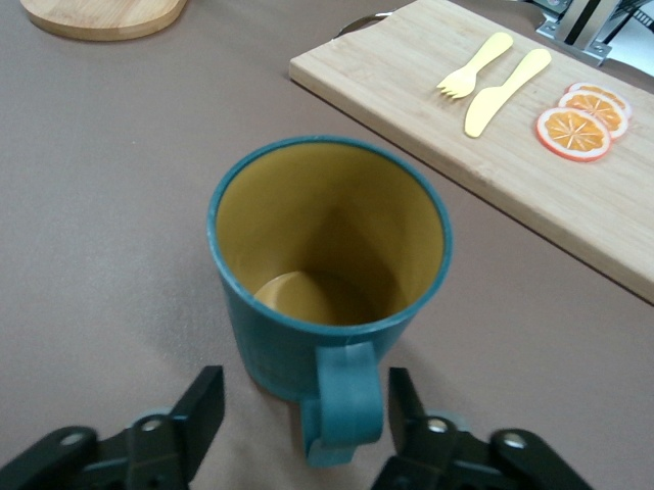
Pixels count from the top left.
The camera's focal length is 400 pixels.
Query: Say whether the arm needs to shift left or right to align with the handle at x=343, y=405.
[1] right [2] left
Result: [1]
